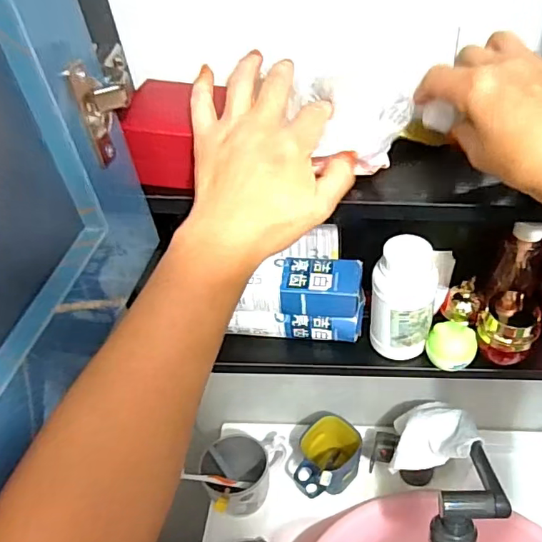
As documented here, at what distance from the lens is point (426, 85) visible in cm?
36.5

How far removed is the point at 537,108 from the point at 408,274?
0.18 m

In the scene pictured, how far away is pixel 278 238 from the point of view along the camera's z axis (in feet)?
1.13

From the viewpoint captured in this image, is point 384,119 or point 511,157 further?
point 384,119

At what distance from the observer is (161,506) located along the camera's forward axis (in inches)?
11.01

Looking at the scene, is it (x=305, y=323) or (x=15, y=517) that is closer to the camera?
(x=15, y=517)

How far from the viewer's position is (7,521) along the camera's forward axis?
0.25 m

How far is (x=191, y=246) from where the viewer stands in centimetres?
34.2

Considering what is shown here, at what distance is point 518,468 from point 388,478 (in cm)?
20.5

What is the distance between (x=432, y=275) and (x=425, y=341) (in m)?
0.08

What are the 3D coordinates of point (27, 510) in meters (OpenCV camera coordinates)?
(-0.108, 0.111, 0.248)

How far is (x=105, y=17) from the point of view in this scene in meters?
0.44

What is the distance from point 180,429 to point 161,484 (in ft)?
0.10

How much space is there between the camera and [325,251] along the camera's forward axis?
53.5cm

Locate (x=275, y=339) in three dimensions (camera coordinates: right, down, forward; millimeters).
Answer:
(8, 74, 546)

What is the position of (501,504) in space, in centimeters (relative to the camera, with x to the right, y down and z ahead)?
(22.5, 22.8, 45.6)

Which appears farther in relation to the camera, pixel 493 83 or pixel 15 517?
pixel 493 83

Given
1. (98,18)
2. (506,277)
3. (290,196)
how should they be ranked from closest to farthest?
1. (290,196)
2. (98,18)
3. (506,277)

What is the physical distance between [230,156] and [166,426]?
0.18 m

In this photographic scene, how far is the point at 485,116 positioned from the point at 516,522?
0.58 m

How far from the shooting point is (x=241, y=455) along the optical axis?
2.560 ft

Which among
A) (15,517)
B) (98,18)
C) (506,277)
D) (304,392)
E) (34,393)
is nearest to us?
(15,517)

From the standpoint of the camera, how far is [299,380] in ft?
2.85
